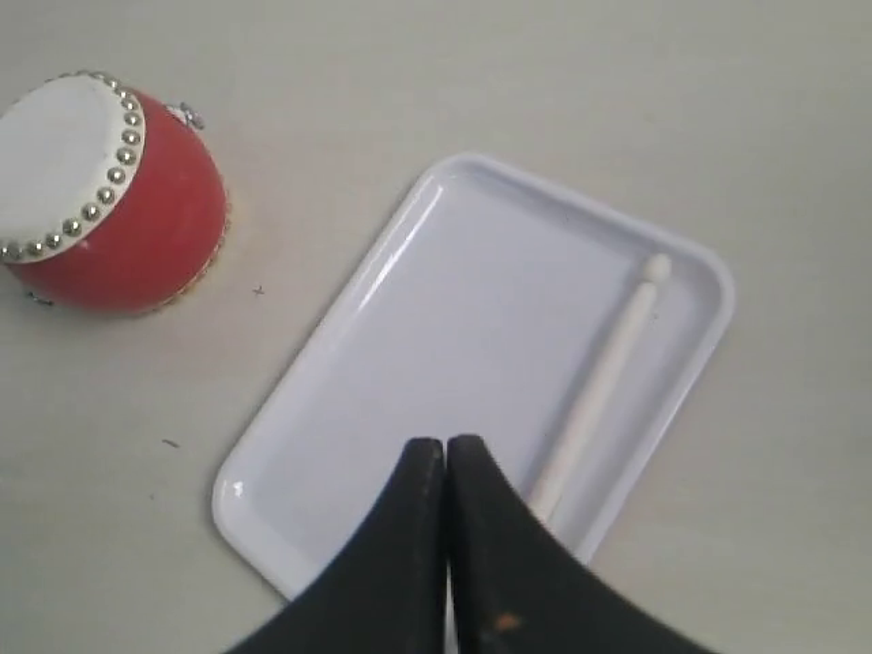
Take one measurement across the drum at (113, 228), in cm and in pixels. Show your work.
Physical size ≈ 13.9 cm
Opposite edges: (113, 78), (113, 312)
Size in the image = 312 − 78 = 234 px
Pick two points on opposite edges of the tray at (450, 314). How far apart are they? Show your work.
Physical size ≈ 19.3 cm
Opposite edges: (330, 309), (619, 508)
Size in the image = √((619 − 330)² + (508 − 309)²) = 351 px
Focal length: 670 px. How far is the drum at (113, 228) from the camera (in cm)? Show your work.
Distance from the camera = focal length × physical size / size in the image = 670 × 13.9 / 234 = 39.8 cm
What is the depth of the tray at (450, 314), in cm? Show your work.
Distance from the camera = focal length × physical size / size in the image = 670 × 19.3 / 351 = 36.8 cm
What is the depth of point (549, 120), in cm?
40.5
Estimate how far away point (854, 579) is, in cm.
28.4
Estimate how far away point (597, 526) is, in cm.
32.1
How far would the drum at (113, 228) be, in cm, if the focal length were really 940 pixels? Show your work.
Distance from the camera = focal length × physical size / size in the image = 940 × 13.9 / 234 = 55.8 cm
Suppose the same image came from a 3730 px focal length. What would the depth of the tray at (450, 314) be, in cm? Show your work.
Distance from the camera = focal length × physical size / size in the image = 3730 × 19.3 / 351 = 205.1 cm
